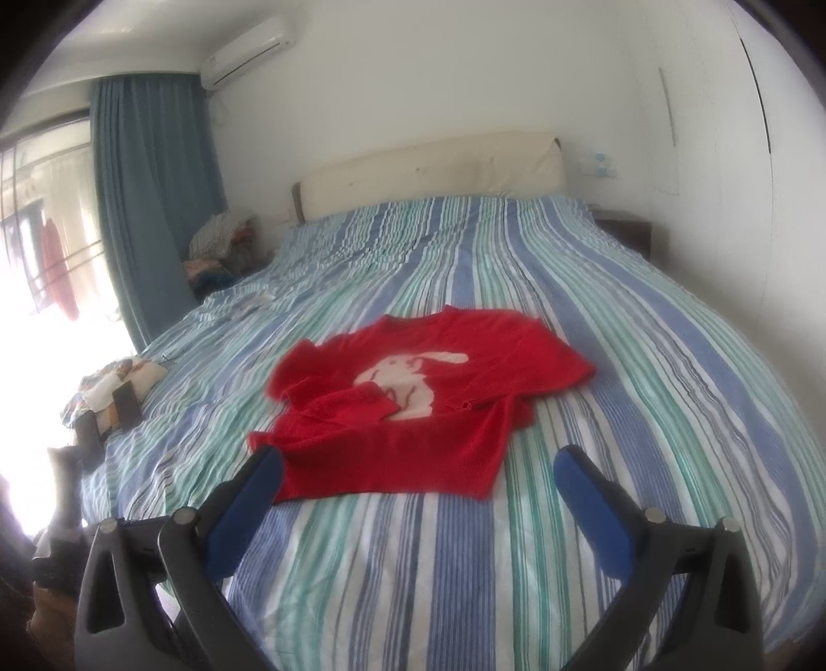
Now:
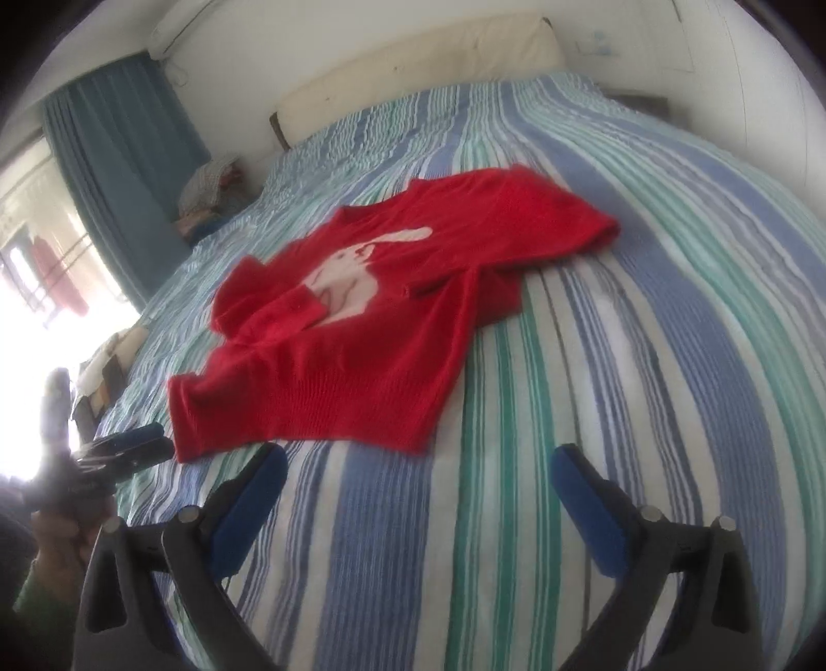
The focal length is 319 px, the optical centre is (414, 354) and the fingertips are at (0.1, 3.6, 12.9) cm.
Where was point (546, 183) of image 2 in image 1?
[551, 335]
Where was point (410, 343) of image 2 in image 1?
[472, 438]
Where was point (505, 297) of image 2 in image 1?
[526, 414]
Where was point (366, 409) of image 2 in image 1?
[447, 475]
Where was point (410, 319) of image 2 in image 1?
[471, 424]
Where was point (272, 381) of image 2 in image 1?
[368, 452]
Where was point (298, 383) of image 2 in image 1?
[391, 456]
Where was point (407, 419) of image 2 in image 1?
[477, 480]
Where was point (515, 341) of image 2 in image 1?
[532, 441]
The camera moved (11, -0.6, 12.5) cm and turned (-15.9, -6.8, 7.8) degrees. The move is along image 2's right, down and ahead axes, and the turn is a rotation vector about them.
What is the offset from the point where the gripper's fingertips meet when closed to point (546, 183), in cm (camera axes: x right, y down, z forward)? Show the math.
In image 1: (551, 335)
Lens distortion: too large to triangulate
Depth ≈ 24.3 cm
Right of the camera ≈ 12.1 cm
Down from the camera ≈ -15.7 cm
Offset = (right, down, depth) − fingertips = (12.1, -15.7, 24.3) − (0.1, 3.6, 12.9) = (12.0, -19.3, 11.4) cm
Between the fingers? no
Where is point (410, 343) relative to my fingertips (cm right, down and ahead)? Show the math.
In image 1: (472, 438)
Lens distortion: small
With the camera's turn undone = (472, 438) rotated by (15.9, 6.8, -7.8) degrees = (515, 338)
Disparity in x = 515 − 410 = 105 px
Pixels from centre = 515 − 414 = 101 px
Depth = (focal length × move right − pixels from centre × move ahead) ÷ disparity = (319 × 11 − 101 × 12.5) ÷ 105 = (3509 − 1262.5) ÷ 105 = 2246.5 ÷ 105 = 21.4 cm
Right of the camera = (x − centre x) × depth ÷ focal length = (410 − 414) × 21.4 ÷ 319 = -0.3 cm
Down from the camera = (y − centre y) × depth ÷ focal length = (343 − 354) × 21.4 ÷ 319 = -0.7 cm
Offset = (right, down, depth) − fingertips = (-0.3, -0.7, 21.4) − (0.1, 3.6, 12.9) = (-0.4, -4.3, 8.5) cm
Between the fingers? no
